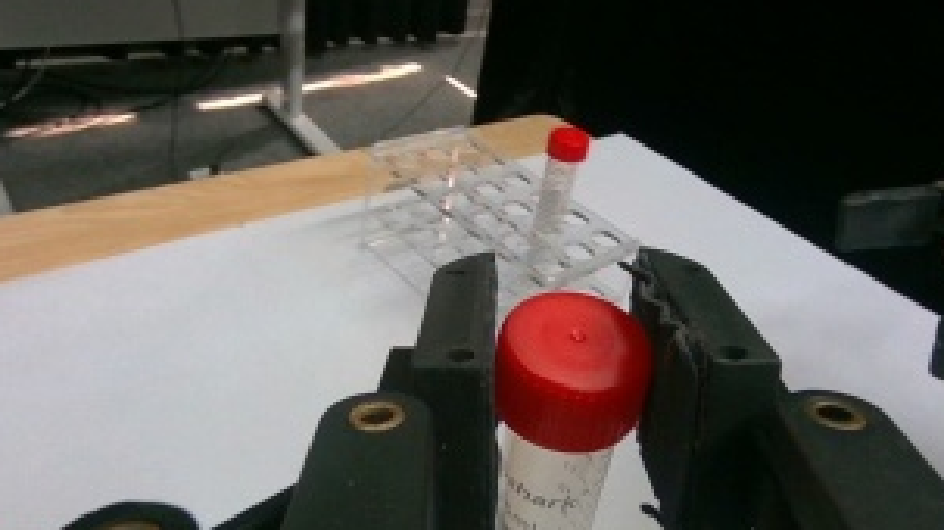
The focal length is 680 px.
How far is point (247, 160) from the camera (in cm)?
168.3
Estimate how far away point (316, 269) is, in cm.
42.2
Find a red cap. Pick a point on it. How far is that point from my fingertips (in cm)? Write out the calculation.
Where the fingertips would meet: at (559, 333), depth ≈ 11.4 cm
Red cap: at (571, 341), depth ≈ 8.8 cm
Ahead = object depth - fingertip depth = 8.8 - 11.4 = -2.6 cm
Right of the fingertips ≈ -0.1 cm
Down from the fingertips ≈ -0.1 cm
Distance = sqrt(ahead^2 + right^2 + down^2) = sqrt((-2.6)^2 + (-0.1)^2 + (-0.1)^2) = 2.6 cm
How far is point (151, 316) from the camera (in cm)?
36.3
